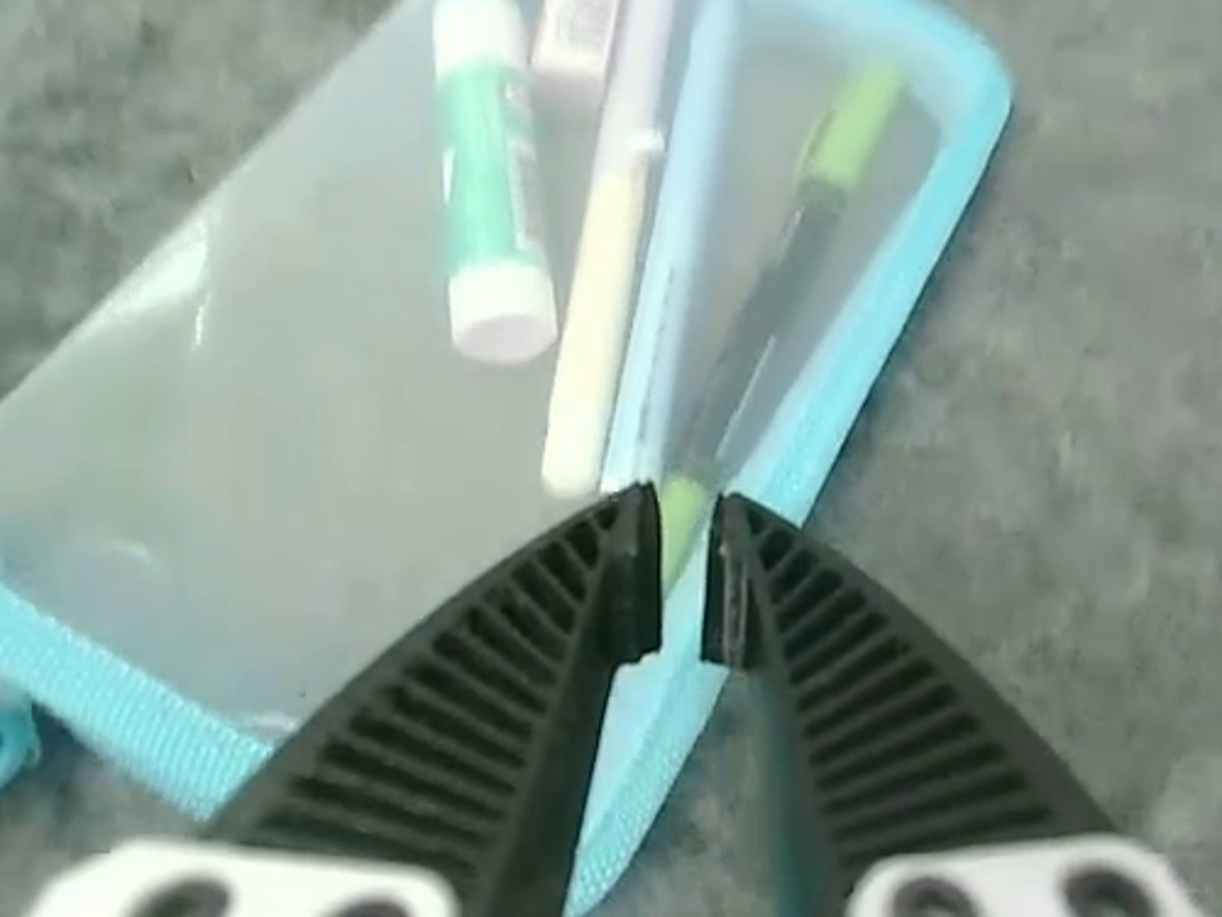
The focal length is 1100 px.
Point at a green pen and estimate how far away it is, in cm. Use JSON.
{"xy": [841, 147], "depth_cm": 26.2}
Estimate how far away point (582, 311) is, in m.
0.23
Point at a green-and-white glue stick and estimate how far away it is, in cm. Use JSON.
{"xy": [499, 272], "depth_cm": 22.9}
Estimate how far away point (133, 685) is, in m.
0.18
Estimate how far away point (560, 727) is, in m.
0.10
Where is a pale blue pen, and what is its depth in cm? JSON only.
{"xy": [641, 419], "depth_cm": 22.3}
